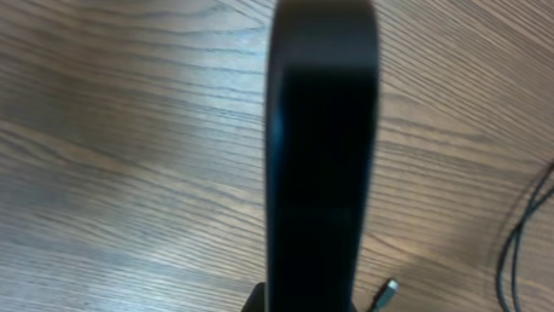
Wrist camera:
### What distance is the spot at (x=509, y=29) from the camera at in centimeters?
Around 34.3 cm

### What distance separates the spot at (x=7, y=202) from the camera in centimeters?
Around 26.1 cm

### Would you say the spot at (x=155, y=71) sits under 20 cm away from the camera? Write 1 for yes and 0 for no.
0

